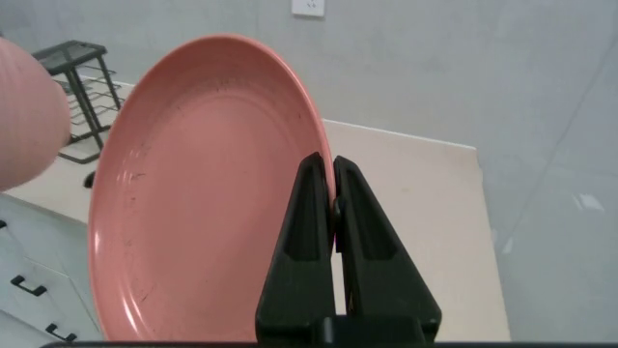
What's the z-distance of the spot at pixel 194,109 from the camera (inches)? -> 7.1 in
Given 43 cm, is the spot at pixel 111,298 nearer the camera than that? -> yes
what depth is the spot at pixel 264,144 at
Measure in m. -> 0.153 m
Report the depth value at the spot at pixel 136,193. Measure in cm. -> 19.3 cm
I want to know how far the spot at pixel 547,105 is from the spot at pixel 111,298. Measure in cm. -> 84.1 cm
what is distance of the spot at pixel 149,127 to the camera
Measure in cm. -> 19.0 cm
